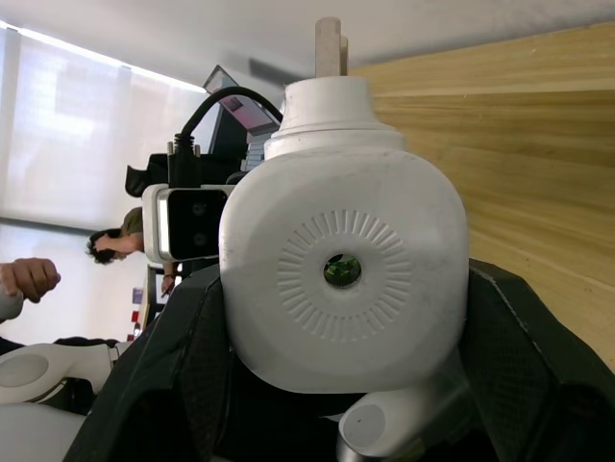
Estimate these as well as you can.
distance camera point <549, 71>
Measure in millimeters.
Maybe 355 mm.
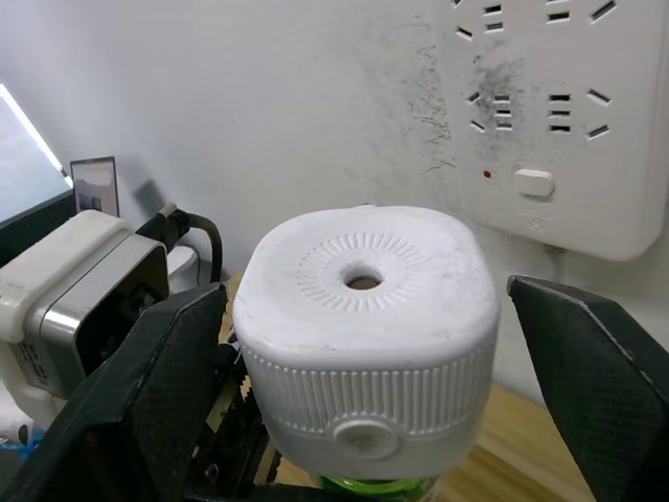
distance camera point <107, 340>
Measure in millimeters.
Maybe 114 mm.
